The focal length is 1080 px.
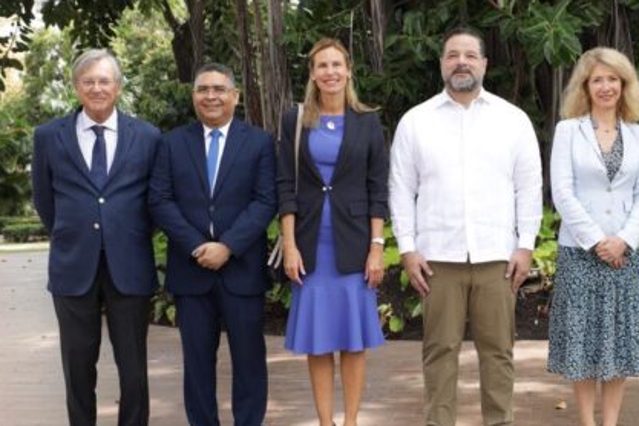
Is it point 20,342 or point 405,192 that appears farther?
point 20,342

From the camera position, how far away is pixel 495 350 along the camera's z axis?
4.20 metres

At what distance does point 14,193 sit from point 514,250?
2473 cm

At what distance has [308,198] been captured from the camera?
4166 millimetres

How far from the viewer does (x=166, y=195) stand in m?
4.27

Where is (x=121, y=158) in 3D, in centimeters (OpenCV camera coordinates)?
(-74, -20, 423)

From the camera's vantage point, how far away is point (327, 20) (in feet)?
26.0

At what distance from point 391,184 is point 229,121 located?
0.68 meters

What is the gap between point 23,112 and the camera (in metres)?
29.4

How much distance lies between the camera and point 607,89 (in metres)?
4.06

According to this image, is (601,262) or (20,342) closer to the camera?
(601,262)

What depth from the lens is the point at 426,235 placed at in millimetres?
4156

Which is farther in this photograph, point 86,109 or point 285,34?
point 285,34

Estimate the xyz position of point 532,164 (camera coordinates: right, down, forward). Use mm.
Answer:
(824, -188, 4115)

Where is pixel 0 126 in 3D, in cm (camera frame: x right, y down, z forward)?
(-760, -207, 2738)

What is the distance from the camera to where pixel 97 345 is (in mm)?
4415

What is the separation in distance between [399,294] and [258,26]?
2043 mm

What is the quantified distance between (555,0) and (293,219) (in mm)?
3693

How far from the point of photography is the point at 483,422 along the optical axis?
4.40 meters

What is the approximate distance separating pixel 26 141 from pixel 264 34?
20863 millimetres

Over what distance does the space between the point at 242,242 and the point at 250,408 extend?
700mm
